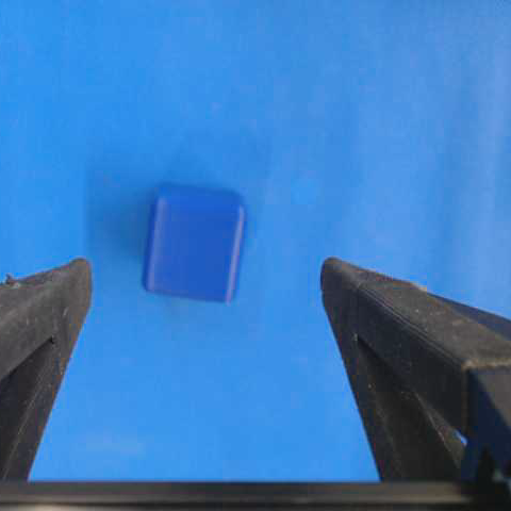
the blue block grip opening - 1.5 inches
the blue block camera range - 10.9 inches
